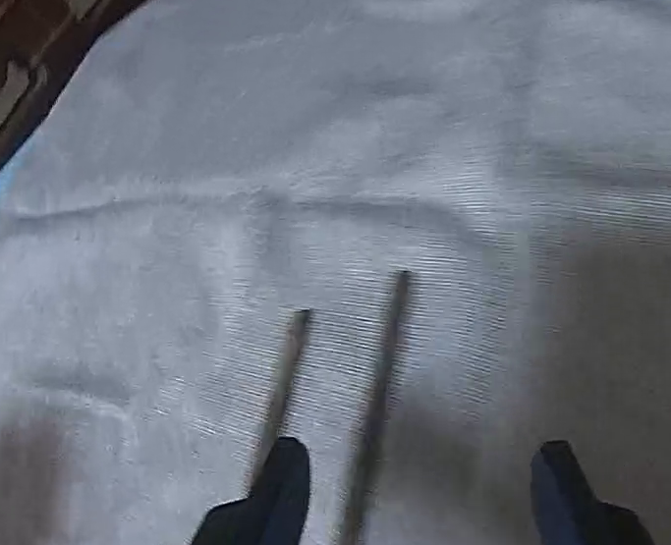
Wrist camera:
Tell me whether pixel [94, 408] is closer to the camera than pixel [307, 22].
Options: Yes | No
Yes
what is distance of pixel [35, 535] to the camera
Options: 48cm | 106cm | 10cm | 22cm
22cm
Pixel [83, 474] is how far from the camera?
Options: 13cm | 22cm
22cm
